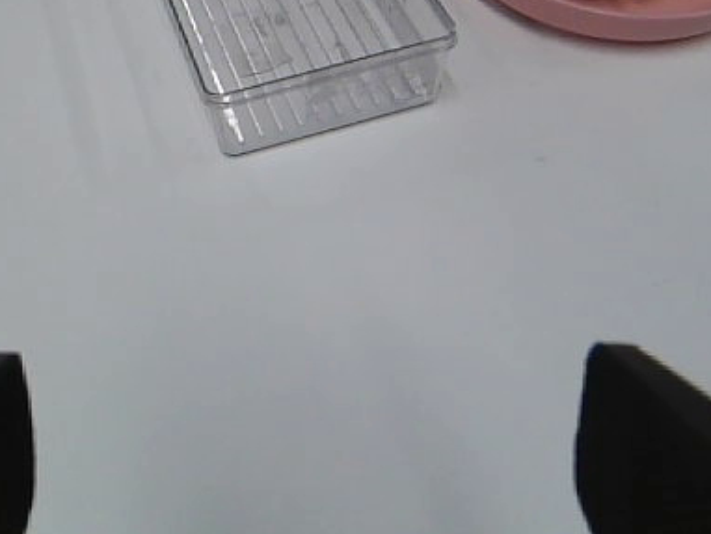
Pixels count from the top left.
Could you check which is nearer to the camera, the spot at (95, 492) or the spot at (460, 66)?
a: the spot at (95, 492) b: the spot at (460, 66)
a: the spot at (95, 492)
the depth at the spot at (278, 28)?
a: 13.9cm b: 27.0cm c: 52.3cm d: 101.3cm
c: 52.3cm
From the camera, how far is the spot at (25, 440)?
a: 11.8cm b: 18.6cm
a: 11.8cm
Please tell me the depth of the spot at (710, 283) as seen from the camera.
a: 12.0cm b: 28.1cm c: 43.1cm d: 18.4cm
c: 43.1cm
Please report the distance between the lens and the spot at (663, 456).
a: 10.2cm b: 6.3cm c: 16.3cm d: 4.0cm
a: 10.2cm
Distance, the spot at (710, 283) to the spot at (25, 440)?
a: 37.3cm b: 25.7cm
a: 37.3cm
Find the real distance, not the image one, between the spot at (460, 66) and the spot at (419, 168).
a: 8.0cm b: 1.9cm c: 3.0cm d: 4.9cm
a: 8.0cm
Checking: how far is the spot at (419, 168) from my camera right now?
a: 73.2cm b: 29.6cm c: 46.5cm
c: 46.5cm
